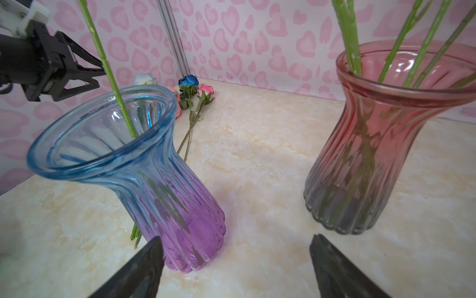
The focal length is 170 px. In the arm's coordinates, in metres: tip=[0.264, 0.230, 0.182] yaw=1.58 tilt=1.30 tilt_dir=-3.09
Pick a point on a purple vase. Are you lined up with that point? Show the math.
Purple vase: at (86, 149)
Spot straight below the gripper: below the picture
Gap right in the picture ~ -0.124 m
Gap up in the picture ~ 0.066 m
Picture right, in the arm's axes = (cos(yaw), sin(yaw)) = (cos(1.58), sin(1.58)) = (-0.009, 1.000)
Picture up, in the arm's axes = (-sin(yaw), cos(yaw)) = (-1.000, -0.009)
Move = gap right * picture right + gap up * picture up = -0.124 * (-0.009, 1.000) + 0.066 * (-1.000, -0.009) = (-0.065, -0.125) m
Target = tip + move = (0.264, 0.230) + (-0.065, -0.125) = (0.199, 0.105) m
Length of the move = sqrt((-0.065)**2 + (-0.125)**2) = 0.141 m
Lined up (within 0.02 m)? 0.141 >= 0.02, so no
